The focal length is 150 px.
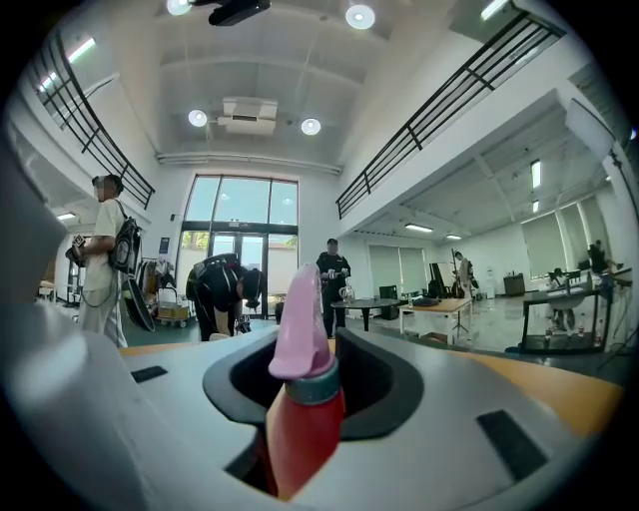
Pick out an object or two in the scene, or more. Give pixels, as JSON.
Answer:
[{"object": "spray bottle", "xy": [298, 410]}]

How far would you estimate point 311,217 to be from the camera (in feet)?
13.551

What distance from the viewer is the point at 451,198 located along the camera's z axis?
7.514 ft

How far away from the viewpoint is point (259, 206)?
3.969 meters

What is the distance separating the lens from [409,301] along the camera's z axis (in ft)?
6.883

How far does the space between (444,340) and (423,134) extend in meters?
3.020

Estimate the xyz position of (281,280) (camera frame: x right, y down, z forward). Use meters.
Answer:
(-0.954, 0.685, 3.761)

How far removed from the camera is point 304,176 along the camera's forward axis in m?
4.322

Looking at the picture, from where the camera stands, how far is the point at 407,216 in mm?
3207

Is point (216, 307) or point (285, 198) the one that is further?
point (285, 198)

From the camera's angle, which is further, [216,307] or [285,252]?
[285,252]

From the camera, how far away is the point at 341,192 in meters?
4.348

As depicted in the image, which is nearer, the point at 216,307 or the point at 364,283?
the point at 216,307

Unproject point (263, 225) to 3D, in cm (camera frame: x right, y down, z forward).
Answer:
(-148.1, -78.4, 386.4)

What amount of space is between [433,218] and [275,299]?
14.821 ft

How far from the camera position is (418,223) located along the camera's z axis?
11.729ft

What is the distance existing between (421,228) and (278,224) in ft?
12.373

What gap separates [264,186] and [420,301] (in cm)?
474.5
